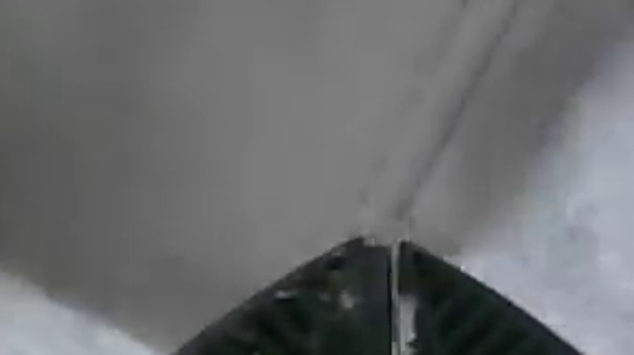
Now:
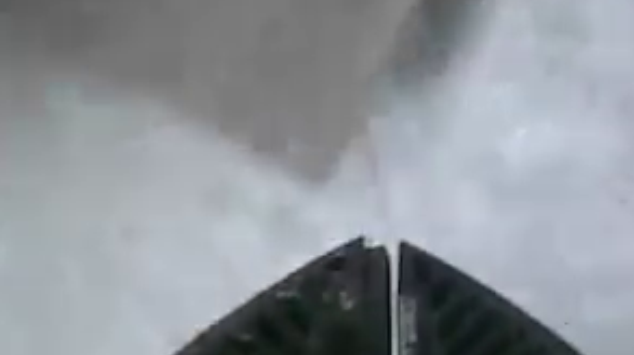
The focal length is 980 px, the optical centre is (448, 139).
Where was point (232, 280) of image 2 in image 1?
out of view
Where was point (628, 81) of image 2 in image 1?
[632, 290]
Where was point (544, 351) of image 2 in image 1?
on the gripper
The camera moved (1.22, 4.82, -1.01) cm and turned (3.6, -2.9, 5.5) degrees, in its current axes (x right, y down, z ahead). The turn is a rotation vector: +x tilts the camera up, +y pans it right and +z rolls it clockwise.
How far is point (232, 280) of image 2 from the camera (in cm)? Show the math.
In image 1: out of view, so can't triangulate
Depth by eye: about 22.6 cm
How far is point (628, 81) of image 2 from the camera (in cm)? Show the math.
In image 1: (632, 290)
Lens distortion: small
Corrected for the turn = (632, 290) rotated by (-3.6, 2.9, -5.5) degrees = (703, 334)
Shift in y = 334 - 81 = 253 px
Pixels from centre = 334 - 139 = 195 px
Depth = (focal length * move down - pixels from centre * move ahead) / shift = (980 * 4.82 - 195 * (-1.01)) / 253 = (4723.6 - (-196.95)) / 253 = 4920.55 / 253 = 19.4 cm
